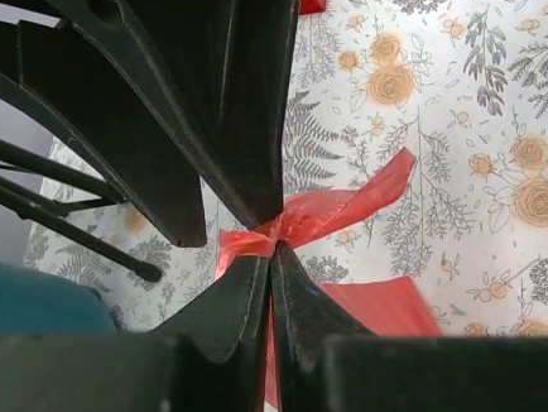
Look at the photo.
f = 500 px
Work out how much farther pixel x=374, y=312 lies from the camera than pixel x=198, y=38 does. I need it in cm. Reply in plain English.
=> Close to 27.5 cm.
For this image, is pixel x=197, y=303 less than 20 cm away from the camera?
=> yes
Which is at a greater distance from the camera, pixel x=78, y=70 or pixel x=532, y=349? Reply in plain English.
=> Pixel x=78, y=70, I'd say.
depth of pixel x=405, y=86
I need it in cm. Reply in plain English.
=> Depth: 46.4 cm.
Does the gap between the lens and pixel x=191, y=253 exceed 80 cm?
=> no
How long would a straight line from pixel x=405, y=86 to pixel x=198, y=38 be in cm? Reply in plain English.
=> My estimate is 35.8 cm.
